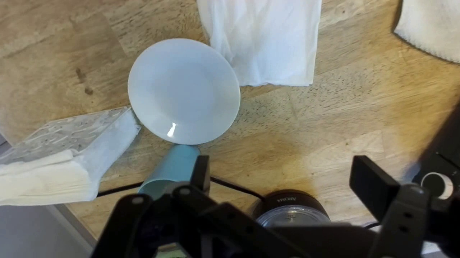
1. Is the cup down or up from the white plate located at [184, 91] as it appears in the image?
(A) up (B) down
B
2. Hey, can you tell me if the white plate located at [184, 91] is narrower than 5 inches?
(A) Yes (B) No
B
